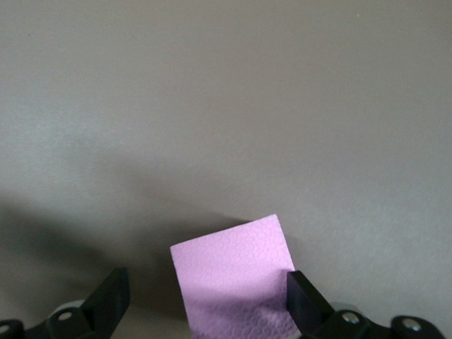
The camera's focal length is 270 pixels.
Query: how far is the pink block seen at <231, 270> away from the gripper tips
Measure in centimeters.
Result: 2.2 centimeters
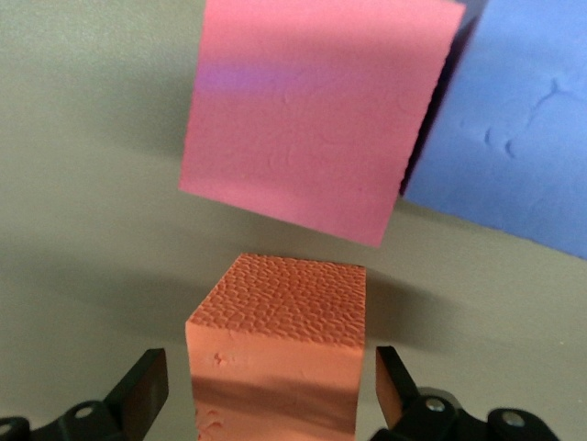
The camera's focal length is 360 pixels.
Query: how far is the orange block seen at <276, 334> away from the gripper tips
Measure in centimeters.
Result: 5.6 centimeters
